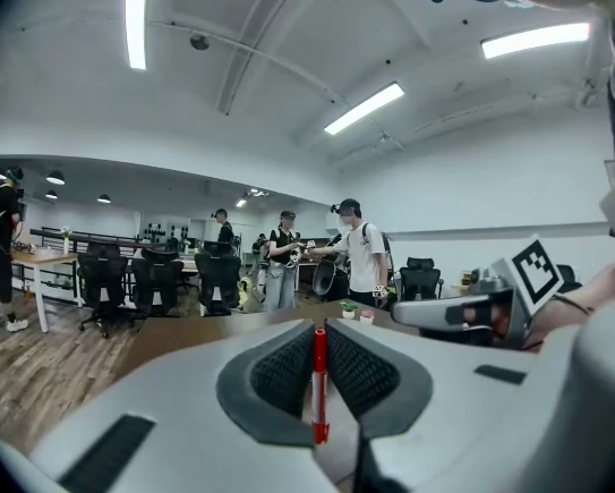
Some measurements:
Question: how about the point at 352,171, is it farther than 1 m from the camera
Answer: Yes.

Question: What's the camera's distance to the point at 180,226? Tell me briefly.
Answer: The point at 180,226 has a depth from the camera of 4.02 m.

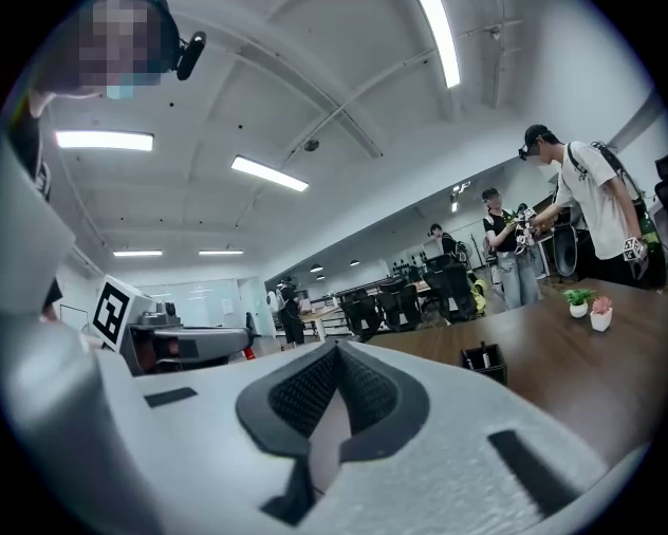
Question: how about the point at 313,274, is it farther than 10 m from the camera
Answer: No.

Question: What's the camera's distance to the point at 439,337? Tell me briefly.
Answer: The point at 439,337 has a depth from the camera of 0.62 m.

